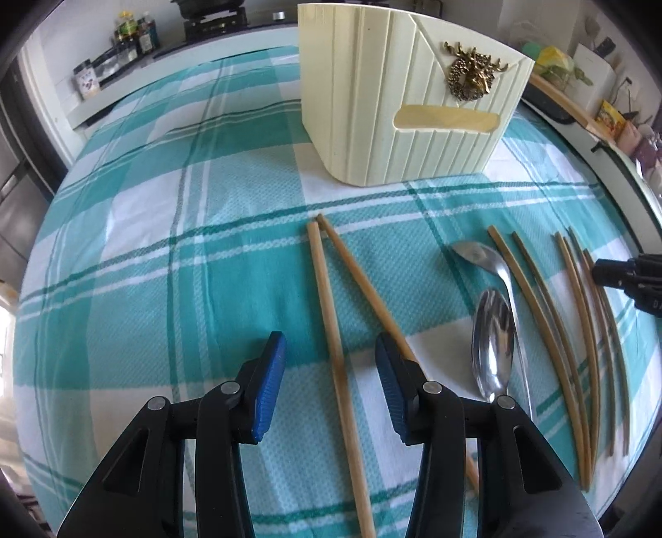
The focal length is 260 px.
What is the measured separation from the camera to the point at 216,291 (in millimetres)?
135

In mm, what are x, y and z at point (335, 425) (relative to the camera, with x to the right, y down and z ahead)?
(3, 71, 105)

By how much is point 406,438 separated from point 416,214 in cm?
13.9

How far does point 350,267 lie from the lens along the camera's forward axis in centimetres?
14.2

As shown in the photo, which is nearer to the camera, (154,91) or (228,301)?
(228,301)

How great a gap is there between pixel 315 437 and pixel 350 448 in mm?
18

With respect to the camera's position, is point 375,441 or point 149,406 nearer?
point 149,406

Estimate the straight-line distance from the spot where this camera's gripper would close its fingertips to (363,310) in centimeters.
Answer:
2.4

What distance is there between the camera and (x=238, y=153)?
19.2 cm

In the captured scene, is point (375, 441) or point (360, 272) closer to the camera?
point (375, 441)

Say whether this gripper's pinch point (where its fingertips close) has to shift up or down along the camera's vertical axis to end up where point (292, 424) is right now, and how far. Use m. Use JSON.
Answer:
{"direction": "down", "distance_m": 0.036}

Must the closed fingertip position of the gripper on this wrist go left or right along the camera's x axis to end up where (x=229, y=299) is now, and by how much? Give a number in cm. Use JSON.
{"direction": "left", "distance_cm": 5.5}

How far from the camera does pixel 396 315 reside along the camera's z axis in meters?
0.131

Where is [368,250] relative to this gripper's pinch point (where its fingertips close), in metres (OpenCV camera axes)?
(0.023, -0.049, 0.020)

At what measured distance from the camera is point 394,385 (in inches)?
3.33

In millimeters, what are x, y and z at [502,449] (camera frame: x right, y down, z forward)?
(48, 49, 46)

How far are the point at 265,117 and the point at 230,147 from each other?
5.8 centimetres

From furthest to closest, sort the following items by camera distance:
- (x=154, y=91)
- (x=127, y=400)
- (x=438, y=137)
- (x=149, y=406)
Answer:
1. (x=154, y=91)
2. (x=438, y=137)
3. (x=127, y=400)
4. (x=149, y=406)

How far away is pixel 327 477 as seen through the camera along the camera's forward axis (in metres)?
0.092

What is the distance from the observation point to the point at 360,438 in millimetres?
102

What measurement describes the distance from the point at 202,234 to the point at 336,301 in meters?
0.099

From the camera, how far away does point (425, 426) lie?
6.5 centimetres

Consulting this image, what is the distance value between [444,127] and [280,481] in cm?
22.6

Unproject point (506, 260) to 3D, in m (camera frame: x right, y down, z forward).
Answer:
(0.123, -0.009, 0.146)

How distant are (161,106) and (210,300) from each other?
14.15 inches

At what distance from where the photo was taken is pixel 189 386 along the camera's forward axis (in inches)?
4.31

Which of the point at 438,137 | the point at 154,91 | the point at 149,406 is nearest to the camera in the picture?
the point at 149,406
